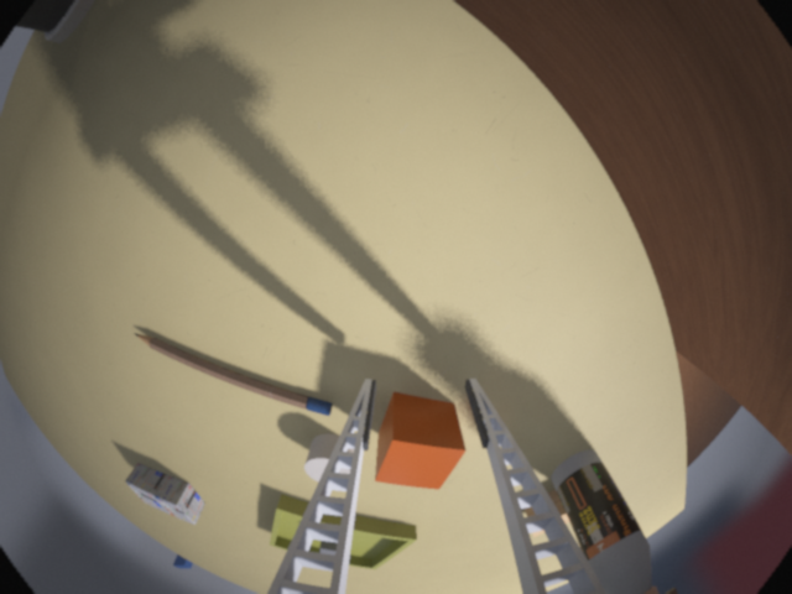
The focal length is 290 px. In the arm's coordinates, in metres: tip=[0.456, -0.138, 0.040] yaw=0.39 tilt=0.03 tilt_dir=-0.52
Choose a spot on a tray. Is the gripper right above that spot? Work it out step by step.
Tray: at (361, 545)
Where the gripper would land: (418, 364)
Error right in the picture ≈ -0.048 m
Error up in the picture ≈ -0.244 m
Picture right, in the arm's axes = (cos(yaw), sin(yaw)) = (cos(0.39), sin(0.39)) = (0.925, 0.380)
Picture up, in the arm's axes = (-sin(yaw), cos(yaw)) = (-0.380, 0.925)
Move = error right × picture right + error up × picture up = -0.048 × (0.925, 0.380) + (-0.244) × (-0.380, 0.925) = (0.048, -0.244) m
New position = tip + move = (0.456, -0.138) + (0.048, -0.244) = (0.504, -0.382) m
Length of the move = √(0.048² + (-0.244)²) = 0.249 m
Lined up (within 0.02 m)? 0.249 ≥ 0.02, so no
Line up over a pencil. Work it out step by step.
Pencil: at (239, 378)
Where the gripper would land: (418, 364)
Error right in the picture ≈ -0.103 m
Error up in the picture ≈ -0.011 m
Picture right, in the arm's axes = (cos(yaw), sin(yaw)) = (cos(0.39), sin(0.39)) = (0.925, 0.380)
Picture up, in the arm's axes = (-sin(yaw), cos(yaw)) = (-0.380, 0.925)
Move = error right × picture right + error up × picture up = -0.103 × (0.925, 0.380) + (-0.011) × (-0.380, 0.925) = (-0.091, -0.049) m
New position = tip + move = (0.456, -0.138) + (-0.091, -0.049) = (0.365, -0.187) m
Length of the move = √((-0.091)² + (-0.049)²) = 0.103 m
Lined up already (within 0.02 m)? 0.103 ≥ 0.02, so no
